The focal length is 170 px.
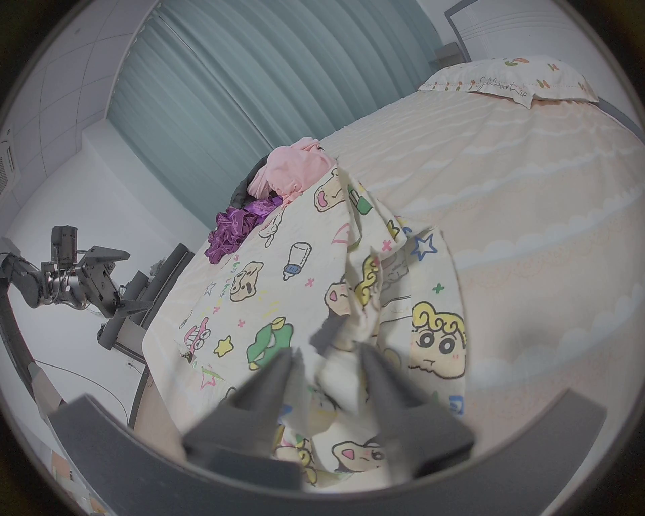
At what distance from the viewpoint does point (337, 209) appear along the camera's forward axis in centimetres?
13.4

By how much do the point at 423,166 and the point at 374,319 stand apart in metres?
0.213

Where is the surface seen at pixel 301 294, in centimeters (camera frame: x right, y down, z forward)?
(-1.5, 2.6, 12.5)

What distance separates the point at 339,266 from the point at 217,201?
2363mm

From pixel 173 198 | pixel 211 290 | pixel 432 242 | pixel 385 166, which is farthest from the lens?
pixel 173 198

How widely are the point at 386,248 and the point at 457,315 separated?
0.192 feet

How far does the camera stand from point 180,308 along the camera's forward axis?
430 mm

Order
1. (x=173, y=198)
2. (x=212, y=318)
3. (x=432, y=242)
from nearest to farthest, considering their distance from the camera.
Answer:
(x=432, y=242), (x=212, y=318), (x=173, y=198)

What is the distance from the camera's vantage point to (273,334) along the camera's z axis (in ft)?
0.384

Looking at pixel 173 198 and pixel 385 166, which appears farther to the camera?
pixel 173 198

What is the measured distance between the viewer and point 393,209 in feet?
0.582

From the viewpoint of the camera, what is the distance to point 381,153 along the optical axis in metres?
0.302

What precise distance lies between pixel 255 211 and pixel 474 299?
46.6 cm

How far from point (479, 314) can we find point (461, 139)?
0.267m

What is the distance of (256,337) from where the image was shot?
0.124 m

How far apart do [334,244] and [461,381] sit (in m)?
0.110

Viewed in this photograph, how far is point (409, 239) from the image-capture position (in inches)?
5.18

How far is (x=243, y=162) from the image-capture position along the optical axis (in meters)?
1.508

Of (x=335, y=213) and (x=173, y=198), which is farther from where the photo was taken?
(x=173, y=198)

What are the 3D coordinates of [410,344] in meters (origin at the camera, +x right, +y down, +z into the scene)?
(0.049, 0.047, 0.084)

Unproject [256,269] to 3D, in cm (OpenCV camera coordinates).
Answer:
(-6.8, 1.1, 17.3)

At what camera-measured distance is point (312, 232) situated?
146 millimetres

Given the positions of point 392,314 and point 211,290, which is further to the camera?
point 211,290
